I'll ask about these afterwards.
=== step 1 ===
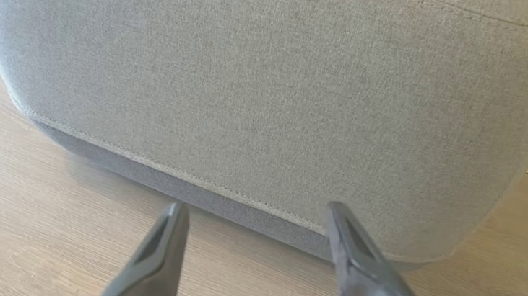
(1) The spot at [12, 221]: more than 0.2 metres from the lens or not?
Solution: Yes
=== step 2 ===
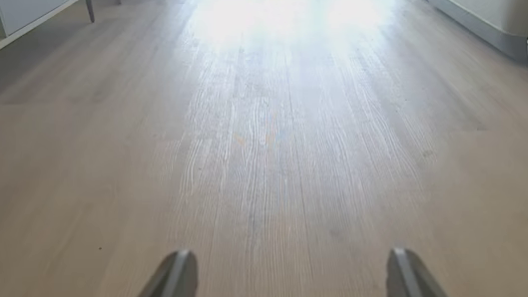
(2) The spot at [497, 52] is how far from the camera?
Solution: 1.770 metres, roughly.
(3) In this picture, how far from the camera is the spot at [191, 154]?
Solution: Roughly 1.203 metres.
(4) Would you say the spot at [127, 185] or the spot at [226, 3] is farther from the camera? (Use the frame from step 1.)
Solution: Farther: the spot at [127, 185]
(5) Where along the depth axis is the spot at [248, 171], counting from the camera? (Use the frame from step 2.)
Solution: It's roughly 1.109 metres from the lens.
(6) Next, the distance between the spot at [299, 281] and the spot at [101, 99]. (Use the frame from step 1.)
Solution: Straight line: 0.309 metres.
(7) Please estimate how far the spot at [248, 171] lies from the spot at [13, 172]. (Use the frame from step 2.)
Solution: About 0.540 metres, straight-line.
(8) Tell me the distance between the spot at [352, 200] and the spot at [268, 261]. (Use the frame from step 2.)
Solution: About 0.243 metres apart.
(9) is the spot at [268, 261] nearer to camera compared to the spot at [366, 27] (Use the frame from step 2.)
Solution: Yes
